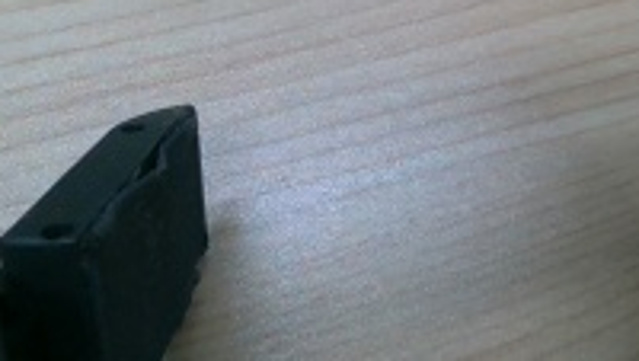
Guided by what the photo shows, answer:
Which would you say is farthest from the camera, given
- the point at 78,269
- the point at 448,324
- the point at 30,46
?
the point at 30,46

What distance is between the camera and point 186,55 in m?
0.122

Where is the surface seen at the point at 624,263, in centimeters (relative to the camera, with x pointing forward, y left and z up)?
(10.2, -4.6, -1.2)

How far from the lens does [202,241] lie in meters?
0.105

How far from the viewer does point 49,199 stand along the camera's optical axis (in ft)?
0.230

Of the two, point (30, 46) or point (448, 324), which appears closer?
point (448, 324)

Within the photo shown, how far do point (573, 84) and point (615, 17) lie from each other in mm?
18

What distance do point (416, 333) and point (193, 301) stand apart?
0.107 feet

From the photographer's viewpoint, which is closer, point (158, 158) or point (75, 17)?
point (158, 158)

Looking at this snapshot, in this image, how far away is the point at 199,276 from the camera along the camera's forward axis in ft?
0.342

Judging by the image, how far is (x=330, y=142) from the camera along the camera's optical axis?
0.372 ft

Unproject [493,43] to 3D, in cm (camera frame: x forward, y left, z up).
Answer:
(12.0, -3.1, 2.4)

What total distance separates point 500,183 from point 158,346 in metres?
0.058

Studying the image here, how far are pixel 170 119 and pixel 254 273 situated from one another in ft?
0.098

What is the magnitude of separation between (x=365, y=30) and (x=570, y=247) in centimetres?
5.1

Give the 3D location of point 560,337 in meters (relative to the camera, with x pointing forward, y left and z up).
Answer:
(0.099, -0.034, -0.022)

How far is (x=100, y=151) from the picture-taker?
79 millimetres

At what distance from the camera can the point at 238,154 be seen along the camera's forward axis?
0.113 meters

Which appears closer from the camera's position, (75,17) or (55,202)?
(55,202)

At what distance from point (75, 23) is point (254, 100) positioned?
0.037m

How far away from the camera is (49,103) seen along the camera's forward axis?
0.392ft

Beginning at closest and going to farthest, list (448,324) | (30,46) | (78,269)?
(78,269), (448,324), (30,46)

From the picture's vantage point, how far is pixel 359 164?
0.112m
